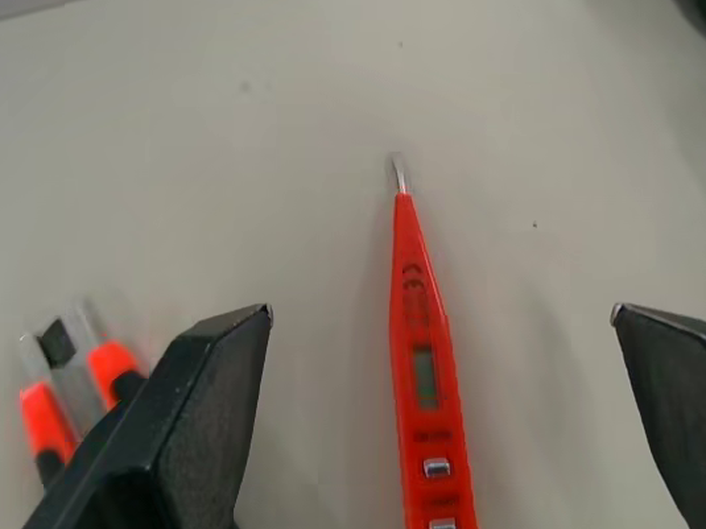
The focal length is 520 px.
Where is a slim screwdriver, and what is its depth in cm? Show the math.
Location: (425, 395)
Endpoints: (392, 362), (453, 356)
Size in the image = √((453 − 392)² + (362 − 356)²) = 61 px
Real size ≈ 1.5 cm
Depth = focal length × real size / size in the image = 520 × 1.5 / 61 = 12.8 cm
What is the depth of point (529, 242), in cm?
14.6
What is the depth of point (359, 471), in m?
0.121
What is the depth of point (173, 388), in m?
0.066
